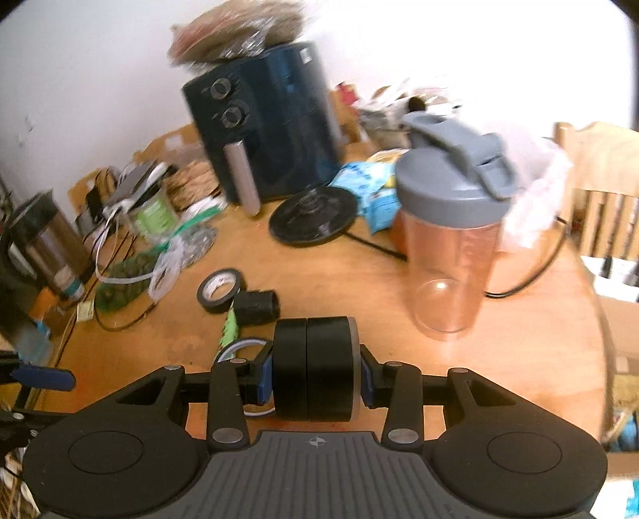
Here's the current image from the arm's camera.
**Point x=99, y=450 — depth? Give it in centimetres.**
about 4.0 cm

**Find a thick black disc. Give the pixel, then the depth in centimetres. Answer None if you can't see it.**
x=314, y=367, 11.7 cm

